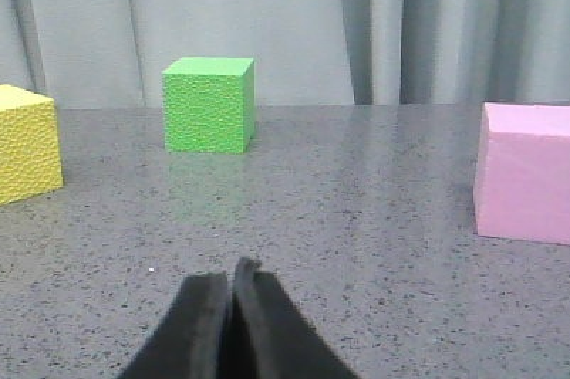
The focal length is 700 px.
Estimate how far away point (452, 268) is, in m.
0.343
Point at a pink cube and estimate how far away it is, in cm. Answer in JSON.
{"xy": [547, 159], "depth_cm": 35.5}
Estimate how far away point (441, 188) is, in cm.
44.4
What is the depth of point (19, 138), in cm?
42.5
